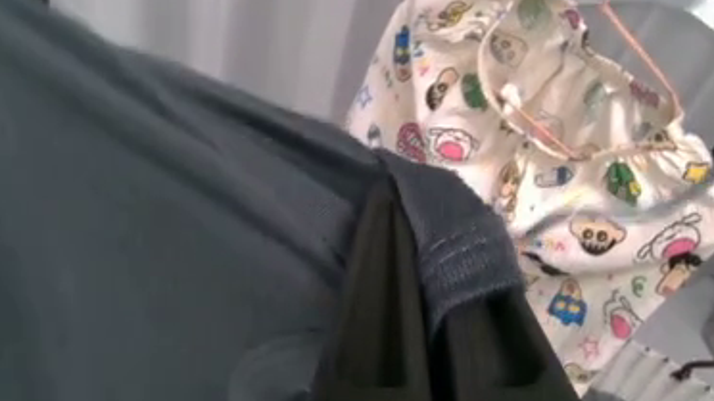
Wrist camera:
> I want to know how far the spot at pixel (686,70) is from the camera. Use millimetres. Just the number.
1363
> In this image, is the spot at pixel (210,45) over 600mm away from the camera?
yes
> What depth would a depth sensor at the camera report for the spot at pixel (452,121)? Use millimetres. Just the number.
648
